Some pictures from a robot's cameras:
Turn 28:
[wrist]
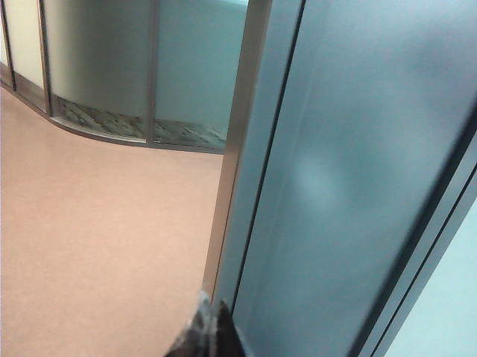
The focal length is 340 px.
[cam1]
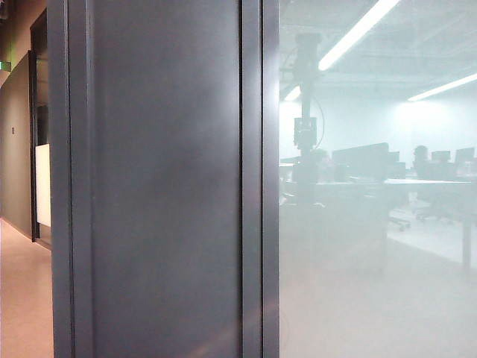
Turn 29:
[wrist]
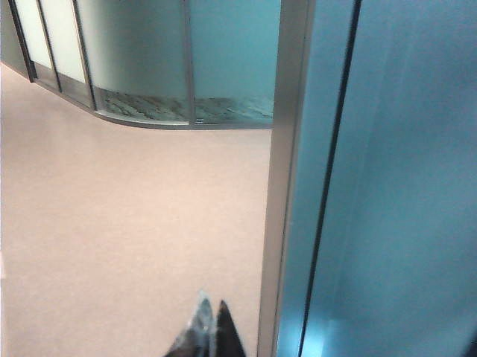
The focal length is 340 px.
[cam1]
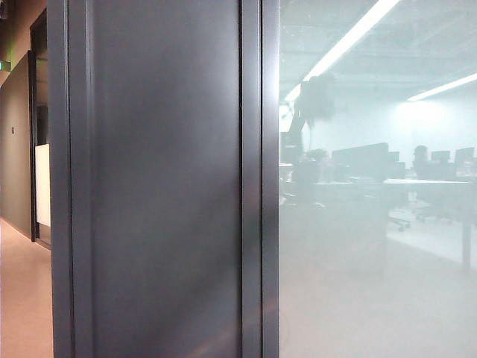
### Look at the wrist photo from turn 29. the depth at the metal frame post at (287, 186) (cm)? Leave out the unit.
27.9

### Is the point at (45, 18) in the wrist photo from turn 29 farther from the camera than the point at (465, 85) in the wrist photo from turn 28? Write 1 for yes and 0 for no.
1

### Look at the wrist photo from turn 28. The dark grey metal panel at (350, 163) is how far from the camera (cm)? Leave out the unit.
37.8

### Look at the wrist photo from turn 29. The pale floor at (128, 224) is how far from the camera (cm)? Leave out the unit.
160.8

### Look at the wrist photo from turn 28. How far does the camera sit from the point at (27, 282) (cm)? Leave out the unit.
143.8

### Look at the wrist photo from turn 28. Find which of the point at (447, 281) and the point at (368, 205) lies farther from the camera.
point at (447, 281)

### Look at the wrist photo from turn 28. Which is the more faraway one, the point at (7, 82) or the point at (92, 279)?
point at (7, 82)

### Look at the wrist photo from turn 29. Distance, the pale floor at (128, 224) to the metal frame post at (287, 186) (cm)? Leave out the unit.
146.8

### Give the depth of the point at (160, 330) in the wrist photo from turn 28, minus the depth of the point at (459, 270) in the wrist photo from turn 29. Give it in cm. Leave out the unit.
101.2

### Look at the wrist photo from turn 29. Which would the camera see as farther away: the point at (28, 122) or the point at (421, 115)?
point at (28, 122)

